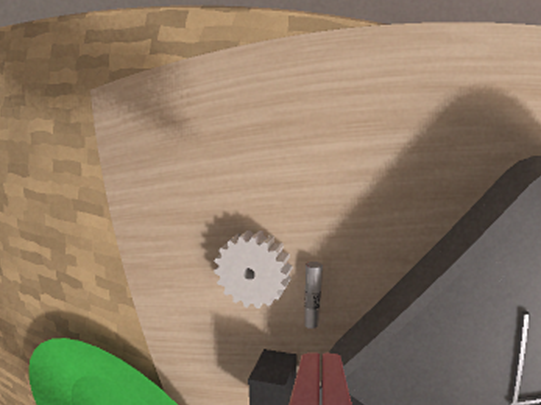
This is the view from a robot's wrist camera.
Is pixel [378, 42] positioned to the left or right of the gripper in this frame?
right
Is the hex key located at [519, 368] positioned to the left or right of the gripper in this frame?
right
Is the gear positioned to the left or right of the gripper in this frame?
left
Is the tray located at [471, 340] positioned to the left or right of the gripper in this frame?
right
Is the block positioned to the left or right of the gripper in this frame?
left
Is pixel [136, 340] positioned to the left or right of the gripper in this frame?
left
How much more must the gripper move forward for its fingers to be level with the block? Spell it out.
five centimetres
Is pixel [293, 92] leftward or rightward of the gripper?
left
